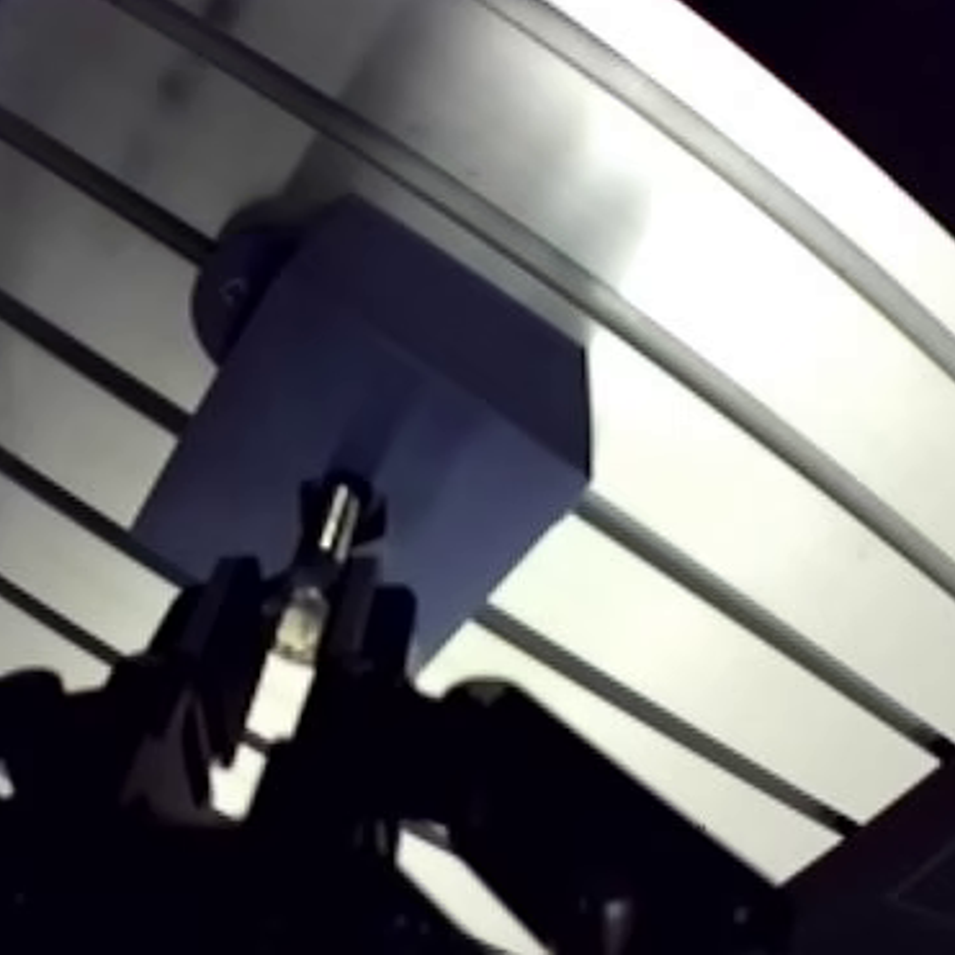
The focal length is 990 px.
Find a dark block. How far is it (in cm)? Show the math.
Position in the image: (400, 382)
Edges: (221, 369), (576, 501)
Size in the image = sqrt((576 - 221)**2 + (501 - 369)**2) = 379 px
True size ~ 7.6 cm
Distance = focal length * true size / size in the image = 990 * 7.6 / 379 = 19.9 cm
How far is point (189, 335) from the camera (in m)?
0.265
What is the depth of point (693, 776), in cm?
33.2
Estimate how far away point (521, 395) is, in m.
0.206
